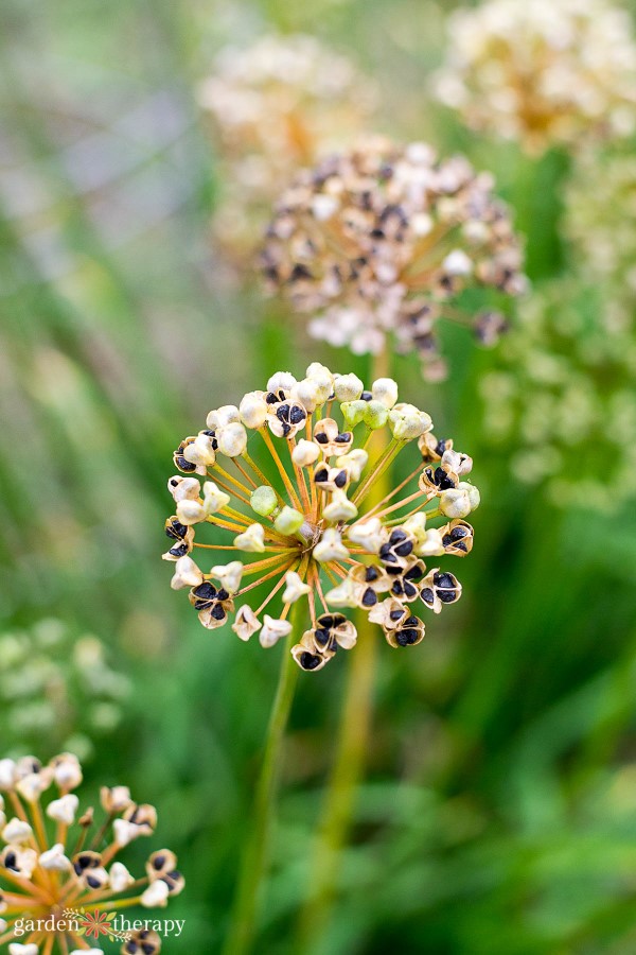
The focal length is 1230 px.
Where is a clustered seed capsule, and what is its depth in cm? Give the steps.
Location: (322, 516)
Edges: (174, 573), (471, 458)
Size in the image = √((471 − 174)² + (573 − 458)²) = 318 px
Physical size ≈ 4.8 cm
Distance = focal length × physical size / size in the image = 1230 × 4.8 / 318 = 18.6 cm
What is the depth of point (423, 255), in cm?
25.1
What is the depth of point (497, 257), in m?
0.249
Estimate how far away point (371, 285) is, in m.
0.239
